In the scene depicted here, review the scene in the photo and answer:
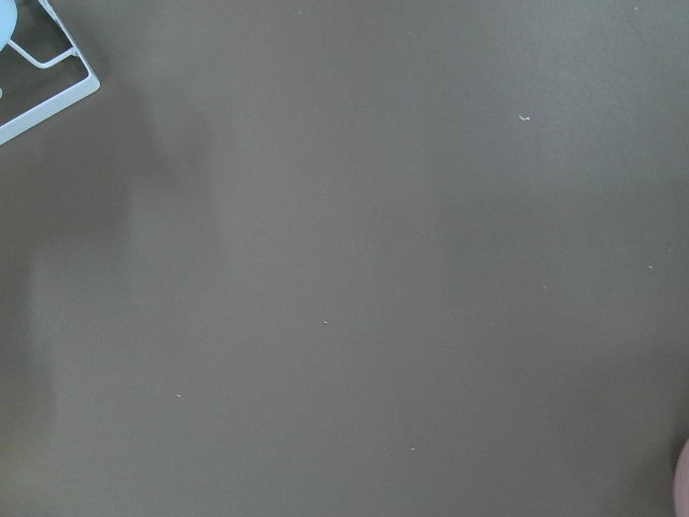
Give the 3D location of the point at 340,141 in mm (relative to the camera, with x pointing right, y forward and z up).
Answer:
(-3, 351, 84)

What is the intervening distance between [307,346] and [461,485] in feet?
0.419

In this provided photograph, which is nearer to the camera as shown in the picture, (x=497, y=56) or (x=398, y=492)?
(x=398, y=492)

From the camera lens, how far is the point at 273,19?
14.51 inches

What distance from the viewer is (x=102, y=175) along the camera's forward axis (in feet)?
1.122

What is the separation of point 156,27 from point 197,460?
302 millimetres

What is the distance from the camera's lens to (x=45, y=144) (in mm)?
345

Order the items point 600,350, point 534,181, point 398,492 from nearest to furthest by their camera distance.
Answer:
point 398,492 → point 600,350 → point 534,181

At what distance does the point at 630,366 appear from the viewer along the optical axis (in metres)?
0.325

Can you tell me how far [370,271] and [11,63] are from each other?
0.296m

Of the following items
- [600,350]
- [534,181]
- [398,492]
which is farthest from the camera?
[534,181]

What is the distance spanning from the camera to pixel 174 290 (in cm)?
32.8

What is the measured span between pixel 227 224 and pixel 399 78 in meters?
0.162

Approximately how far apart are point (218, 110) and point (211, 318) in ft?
0.480

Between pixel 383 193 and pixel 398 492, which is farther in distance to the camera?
pixel 383 193

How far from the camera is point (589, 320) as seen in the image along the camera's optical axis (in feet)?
1.084

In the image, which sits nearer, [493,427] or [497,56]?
[493,427]

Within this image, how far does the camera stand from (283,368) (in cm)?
31.9

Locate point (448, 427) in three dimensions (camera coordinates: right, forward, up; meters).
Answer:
(0.065, 0.315, -0.104)

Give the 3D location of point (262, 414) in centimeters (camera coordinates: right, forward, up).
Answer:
(-5.2, 31.4, -9.6)

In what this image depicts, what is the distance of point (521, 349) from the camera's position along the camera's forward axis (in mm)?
325

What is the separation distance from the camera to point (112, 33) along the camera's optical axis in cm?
36.3

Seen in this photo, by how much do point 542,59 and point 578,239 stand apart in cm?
13.7
